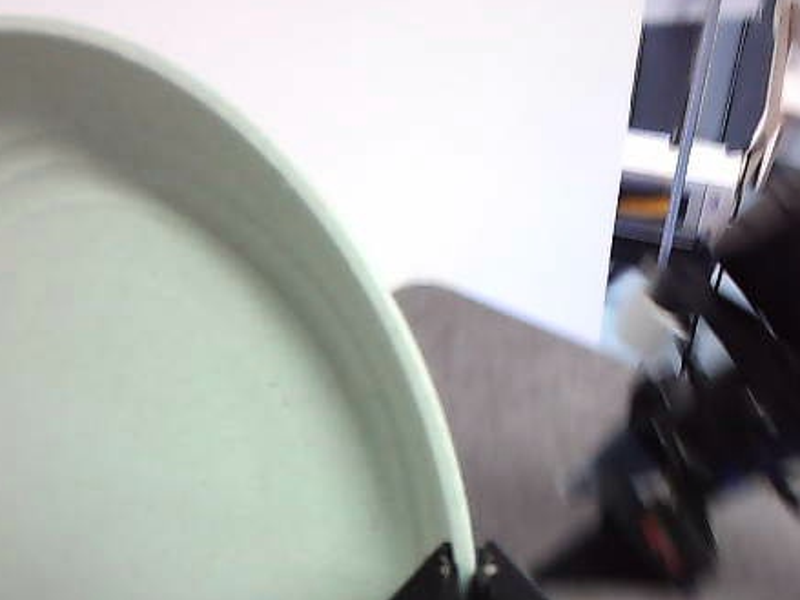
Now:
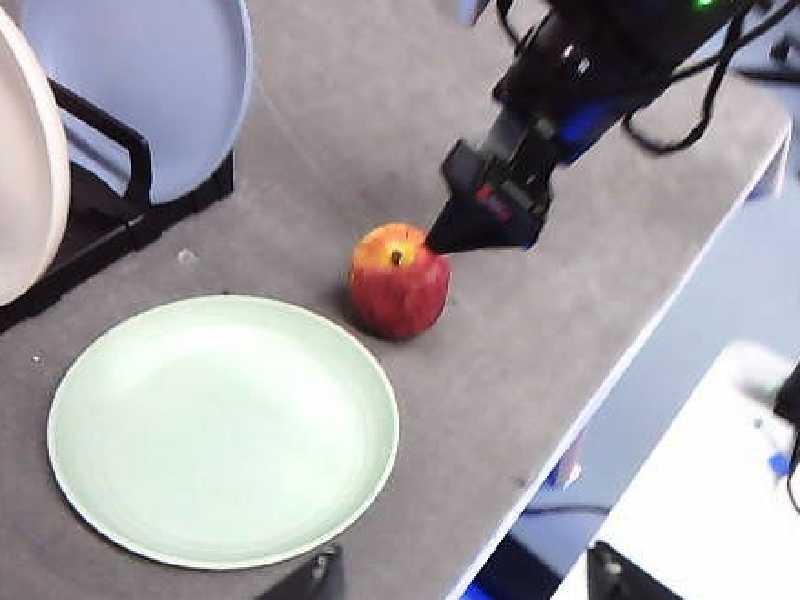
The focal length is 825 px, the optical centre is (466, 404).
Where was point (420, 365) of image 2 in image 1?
out of view
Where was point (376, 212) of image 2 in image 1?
out of view
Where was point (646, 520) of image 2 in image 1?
out of view
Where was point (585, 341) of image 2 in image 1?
out of view
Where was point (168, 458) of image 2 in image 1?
out of view
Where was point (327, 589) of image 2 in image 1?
on the gripper
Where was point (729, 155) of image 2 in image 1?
out of view
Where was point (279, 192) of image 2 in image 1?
out of view
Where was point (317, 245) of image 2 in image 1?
out of view
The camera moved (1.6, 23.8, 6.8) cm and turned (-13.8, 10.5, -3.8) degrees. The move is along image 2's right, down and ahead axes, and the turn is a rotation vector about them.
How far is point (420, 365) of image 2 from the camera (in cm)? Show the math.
Match in image 1: out of view, so can't triangulate
Depth by eye ≈ 58.1 cm
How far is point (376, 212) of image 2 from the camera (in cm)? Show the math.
Match in image 1: out of view, so can't triangulate
Depth by eye ≈ 67.1 cm
